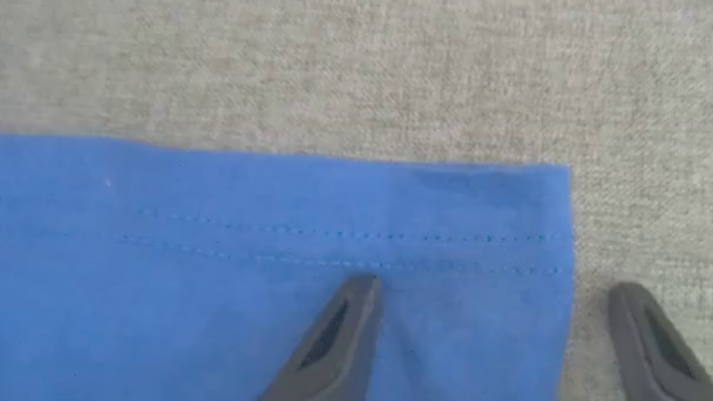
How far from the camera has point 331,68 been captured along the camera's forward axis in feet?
0.433

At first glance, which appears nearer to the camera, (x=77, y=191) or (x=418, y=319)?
(x=418, y=319)

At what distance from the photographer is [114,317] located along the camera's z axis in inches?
4.89

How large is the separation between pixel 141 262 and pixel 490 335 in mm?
73

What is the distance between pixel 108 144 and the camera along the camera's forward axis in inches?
5.28

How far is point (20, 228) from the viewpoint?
0.440 feet

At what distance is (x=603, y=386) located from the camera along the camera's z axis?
10.2 cm

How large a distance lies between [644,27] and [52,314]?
13.8 cm

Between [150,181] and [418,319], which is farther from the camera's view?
[150,181]

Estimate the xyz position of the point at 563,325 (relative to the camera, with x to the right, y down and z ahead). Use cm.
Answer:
(4.0, 2.4, 10.5)

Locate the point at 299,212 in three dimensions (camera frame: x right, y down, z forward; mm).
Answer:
(-11, 3, 122)

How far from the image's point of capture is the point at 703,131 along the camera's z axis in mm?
111

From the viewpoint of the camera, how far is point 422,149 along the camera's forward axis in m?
0.123

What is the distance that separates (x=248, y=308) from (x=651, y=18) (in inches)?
4.15

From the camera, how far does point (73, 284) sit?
128 millimetres

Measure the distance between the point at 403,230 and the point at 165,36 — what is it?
72mm
